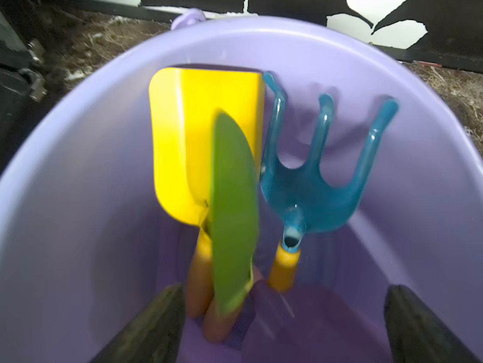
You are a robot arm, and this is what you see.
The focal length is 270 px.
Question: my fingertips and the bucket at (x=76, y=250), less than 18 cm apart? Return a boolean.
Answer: true

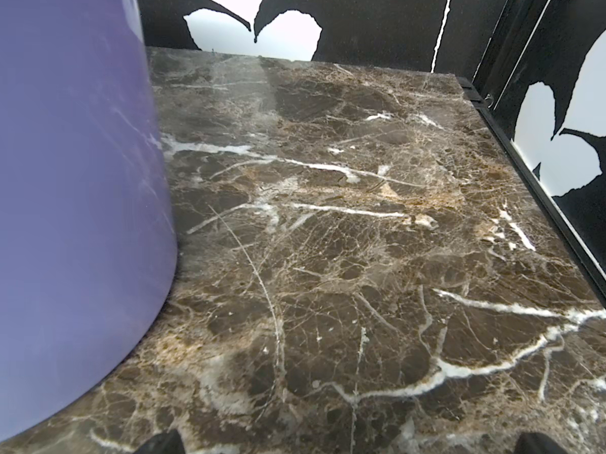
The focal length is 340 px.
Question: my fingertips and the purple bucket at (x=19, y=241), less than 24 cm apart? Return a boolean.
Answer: true

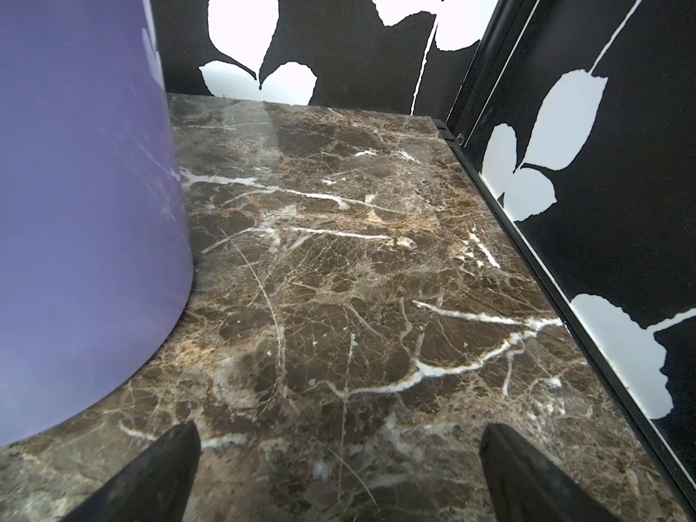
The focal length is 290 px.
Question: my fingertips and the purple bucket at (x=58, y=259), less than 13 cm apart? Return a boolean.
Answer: true

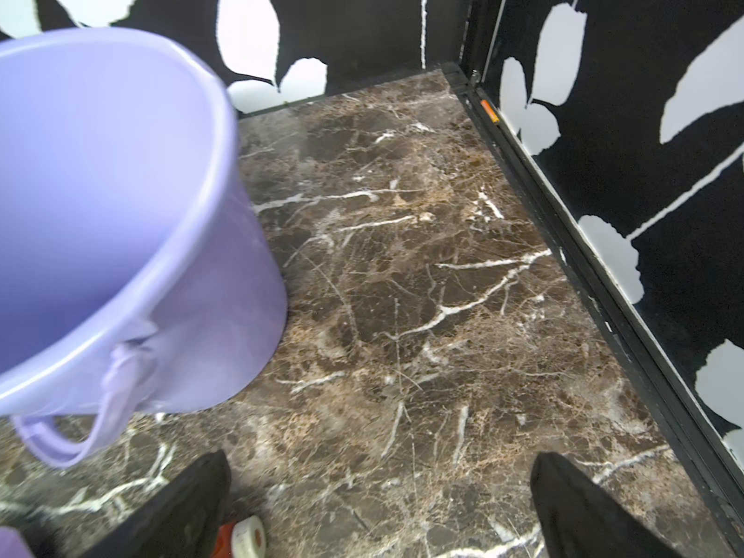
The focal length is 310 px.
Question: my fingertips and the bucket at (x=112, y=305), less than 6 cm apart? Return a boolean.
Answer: false

